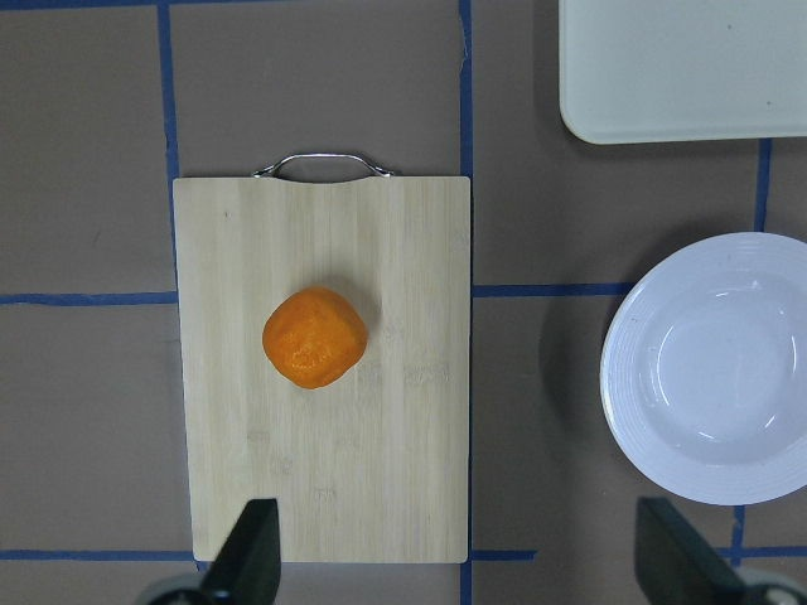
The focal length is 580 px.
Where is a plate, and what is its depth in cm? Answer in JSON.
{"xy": [704, 364], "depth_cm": 49.0}
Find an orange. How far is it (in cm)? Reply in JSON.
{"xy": [315, 334], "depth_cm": 42.1}
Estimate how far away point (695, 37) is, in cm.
46.0
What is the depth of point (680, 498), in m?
0.51
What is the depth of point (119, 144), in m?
0.49
